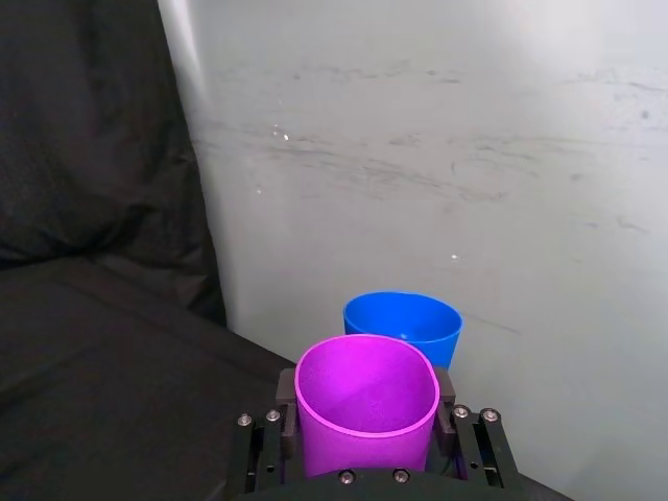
### Which is further into the scene, point <468, 89> or point <62, 419>?
Point <468, 89>

### As seen in the photo, which lies farther from the camera: point <642, 385> or point <390, 448>?
Point <642, 385>

### In this image, is point <253, 389> over 20 centimetres away from the camera? (Y/N)
Y

### Estimate how far from the lens point <534, 153> is. Give it in cm.
47.4 centimetres

### Using depth, how far is point <468, 89> from point <642, 385>, in cm?
41.7 centimetres

